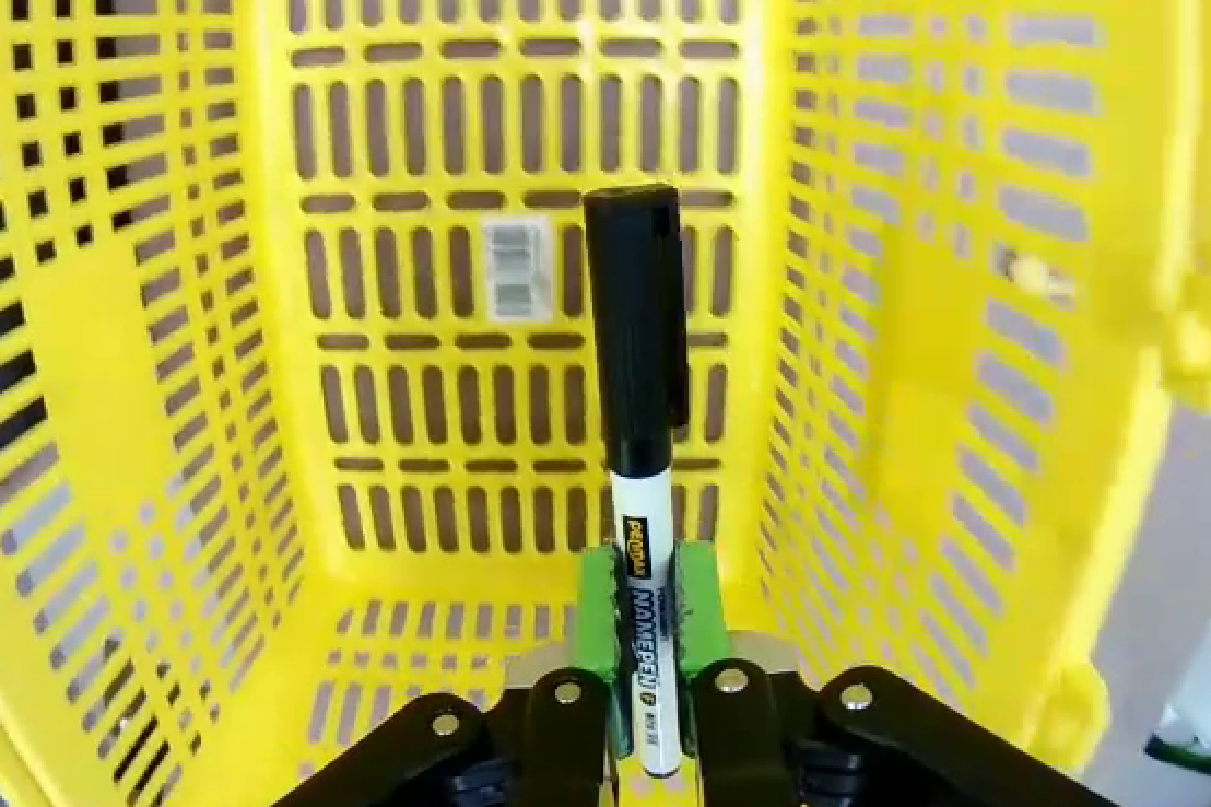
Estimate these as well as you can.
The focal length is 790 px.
Is it false that the barcode sticker seen at (519, 241) is closer to the camera than the marker seen at (630, 224)?
Answer:
Yes.
From the point of view of a person staring straight into this camera, is the basket seen at (269, 95) toward their left or right?
Answer:
Right.
If you covered the right half of this photo with your hand, would most of the basket seen at (269, 95) still be visible?
Answer:
Yes.
